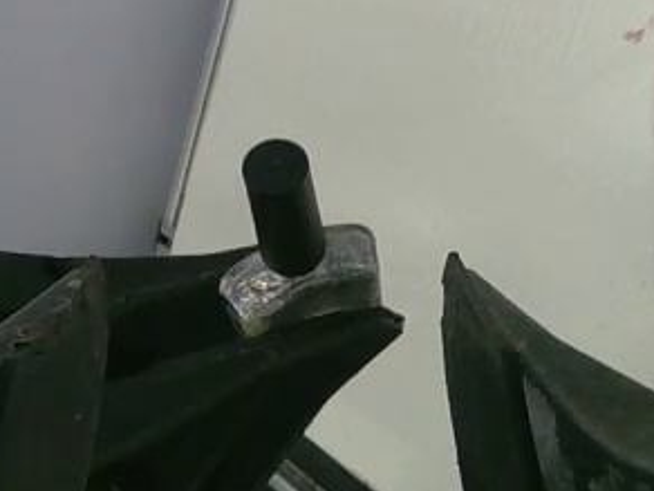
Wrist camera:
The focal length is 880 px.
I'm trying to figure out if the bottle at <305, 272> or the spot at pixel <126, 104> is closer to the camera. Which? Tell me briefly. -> Should be the bottle at <305, 272>.
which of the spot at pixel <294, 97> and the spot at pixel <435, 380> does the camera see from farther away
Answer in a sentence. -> I'd go with the spot at pixel <294, 97>.
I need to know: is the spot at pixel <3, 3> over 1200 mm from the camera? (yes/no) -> no
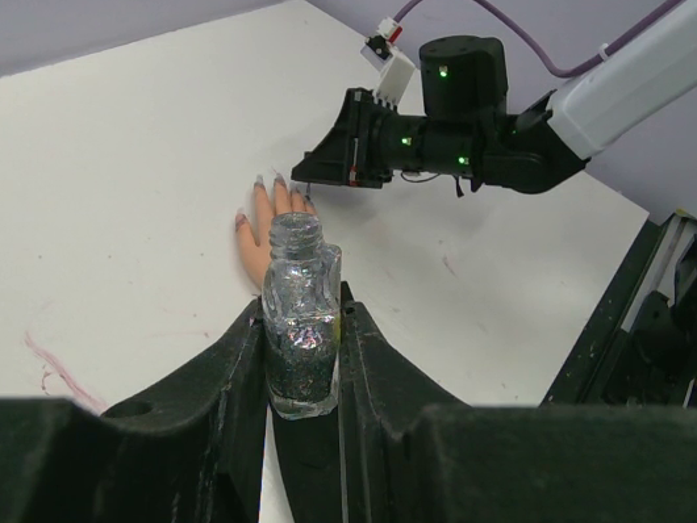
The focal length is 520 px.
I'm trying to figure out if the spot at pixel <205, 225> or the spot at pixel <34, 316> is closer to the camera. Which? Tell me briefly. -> Should be the spot at pixel <34, 316>.
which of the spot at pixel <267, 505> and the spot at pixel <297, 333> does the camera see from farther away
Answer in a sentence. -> I'd go with the spot at pixel <267, 505>.
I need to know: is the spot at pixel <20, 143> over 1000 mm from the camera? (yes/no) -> no
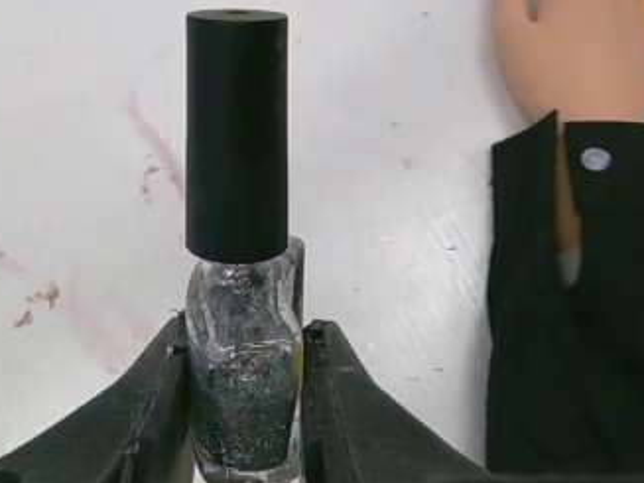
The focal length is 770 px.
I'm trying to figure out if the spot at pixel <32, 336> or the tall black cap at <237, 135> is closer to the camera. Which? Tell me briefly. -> Should be the tall black cap at <237, 135>.
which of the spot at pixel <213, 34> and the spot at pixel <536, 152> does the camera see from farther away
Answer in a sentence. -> I'd go with the spot at pixel <536, 152>.
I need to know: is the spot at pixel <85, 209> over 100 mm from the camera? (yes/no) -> yes
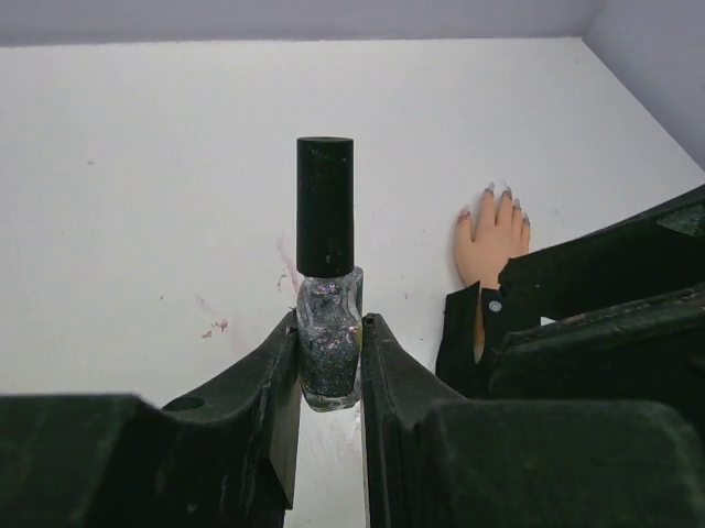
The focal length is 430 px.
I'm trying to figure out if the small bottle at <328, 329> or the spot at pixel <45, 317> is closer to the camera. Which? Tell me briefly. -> Should be the small bottle at <328, 329>.
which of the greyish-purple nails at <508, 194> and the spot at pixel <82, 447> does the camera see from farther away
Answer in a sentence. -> I'd go with the greyish-purple nails at <508, 194>.
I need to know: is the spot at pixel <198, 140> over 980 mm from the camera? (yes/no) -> no
